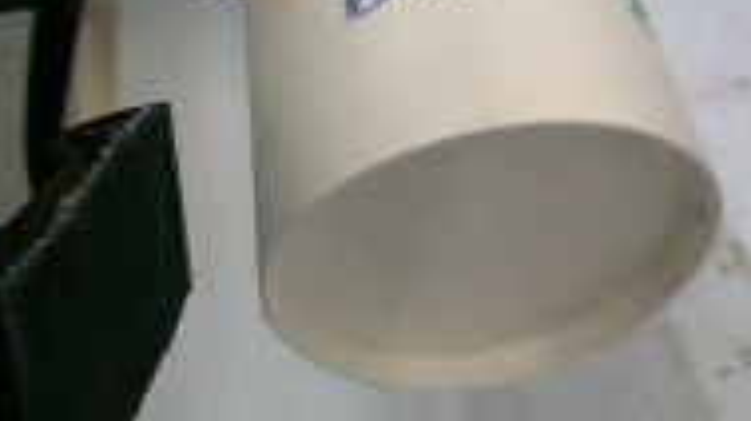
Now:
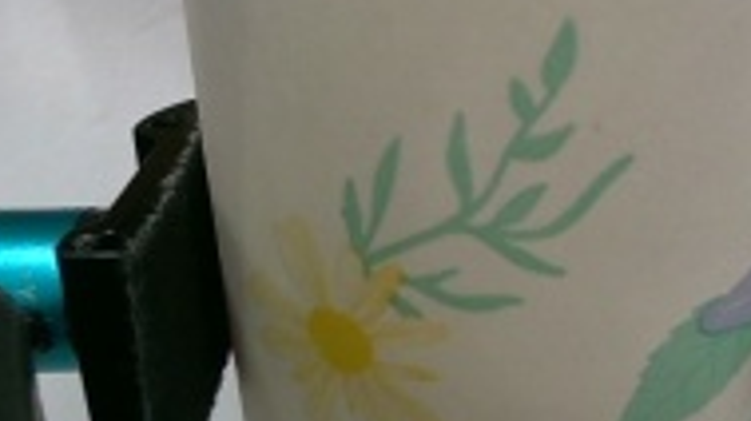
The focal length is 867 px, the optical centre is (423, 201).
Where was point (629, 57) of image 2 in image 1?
out of view
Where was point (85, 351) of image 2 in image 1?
on the gripper
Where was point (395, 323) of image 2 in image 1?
moved
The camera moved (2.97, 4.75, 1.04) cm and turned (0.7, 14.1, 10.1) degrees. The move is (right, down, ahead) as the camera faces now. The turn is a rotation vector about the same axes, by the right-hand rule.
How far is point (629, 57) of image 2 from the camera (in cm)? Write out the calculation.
In image 1: out of view, so can't triangulate
Depth by eye ≈ 5.8 cm
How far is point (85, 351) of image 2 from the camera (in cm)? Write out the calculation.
In image 1: it moves with the camera, so can't triangulate
Depth by eye ≈ 7.6 cm
